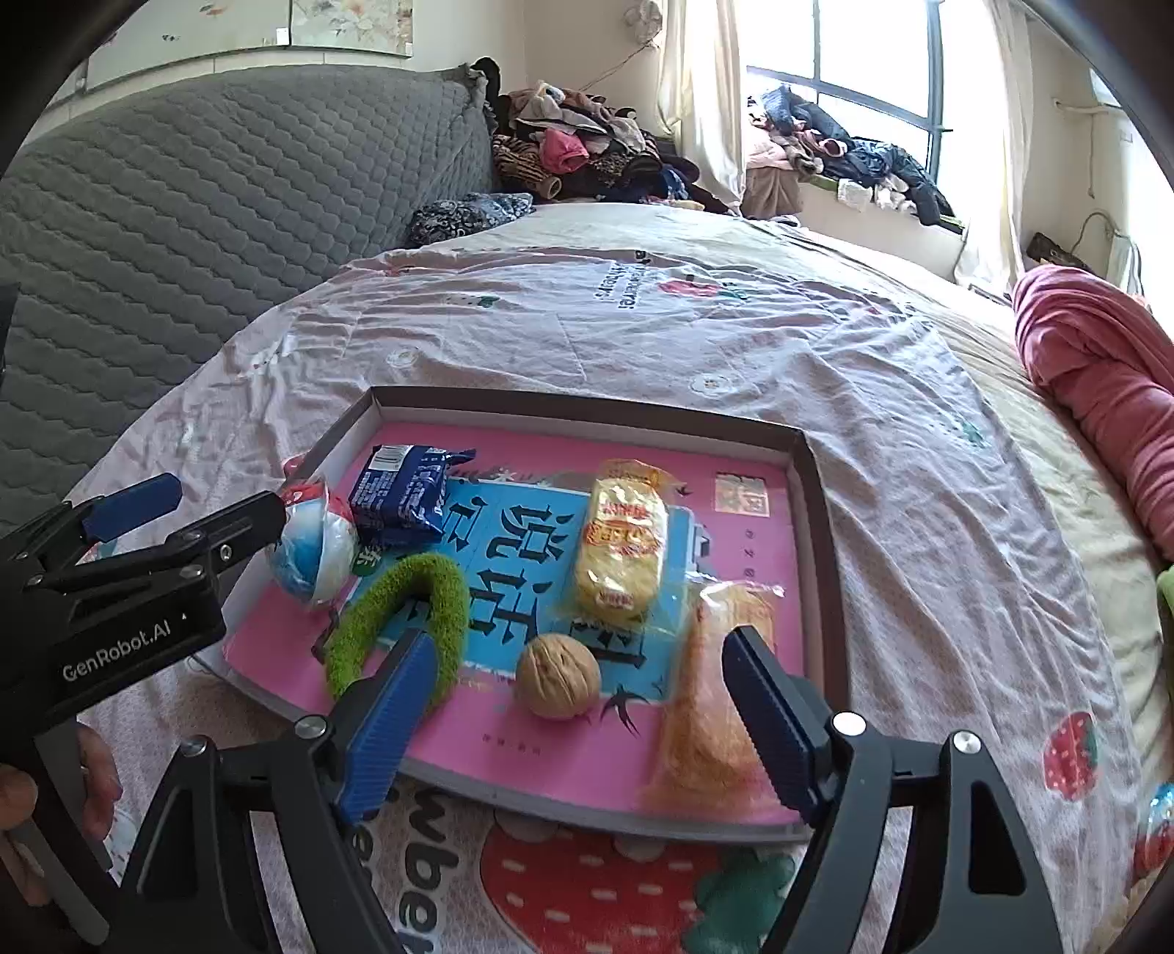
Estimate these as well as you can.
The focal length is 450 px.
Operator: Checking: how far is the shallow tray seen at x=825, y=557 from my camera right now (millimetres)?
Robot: 195
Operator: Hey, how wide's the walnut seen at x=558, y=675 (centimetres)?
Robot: 3.3
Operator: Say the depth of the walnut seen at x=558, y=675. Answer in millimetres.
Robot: 159
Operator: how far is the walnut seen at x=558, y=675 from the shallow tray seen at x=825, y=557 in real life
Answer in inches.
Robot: 5.4
